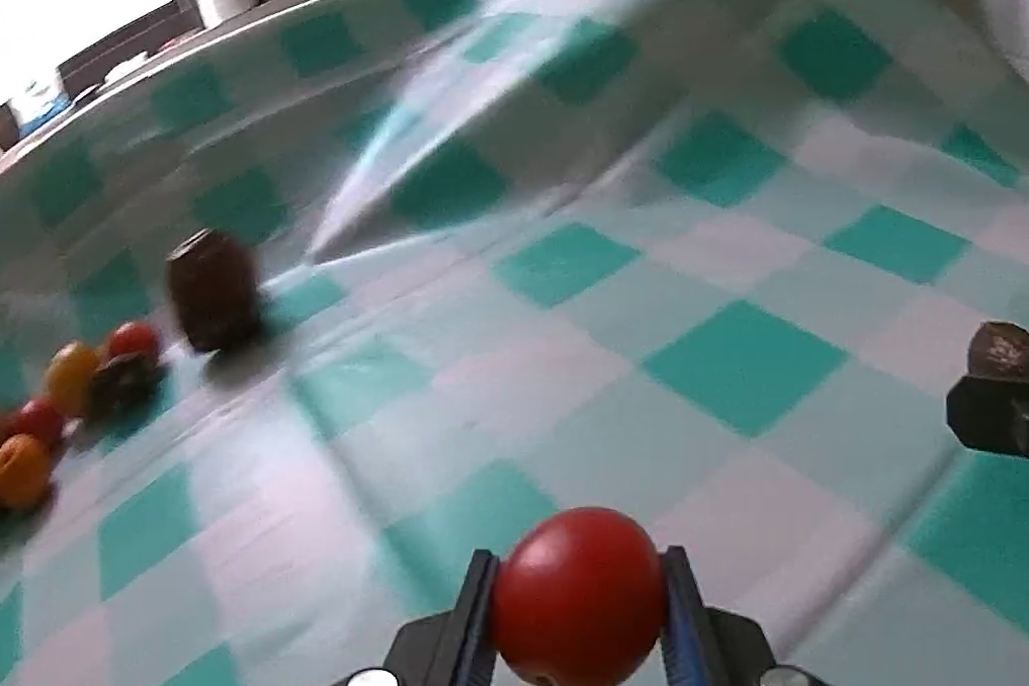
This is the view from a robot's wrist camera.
> If I put my fingers on the right side of the large dark red fruit near column 576, row 610, from the camera's view, are they between the large dark red fruit near column 576, row 610 and the round red fruit near column 138, row 337?
(A) no
(B) yes
(A)
> Suppose someone at the camera is told the large dark red fruit near column 576, row 610 is rightward of the round red fruit near column 138, row 337. Were they told the truth?
(A) yes
(B) no
(A)
> If the screen darkens row by row starting at the bottom, which of the large dark red fruit near column 576, row 610 or the round red fruit near column 138, row 337 goes dark first?
(A) the round red fruit
(B) the large dark red fruit
(B)
> Scanning this photo from top to bottom, which of the large dark red fruit near column 576, row 610 or the round red fruit near column 138, row 337 do you reach last?
(A) the round red fruit
(B) the large dark red fruit
(B)
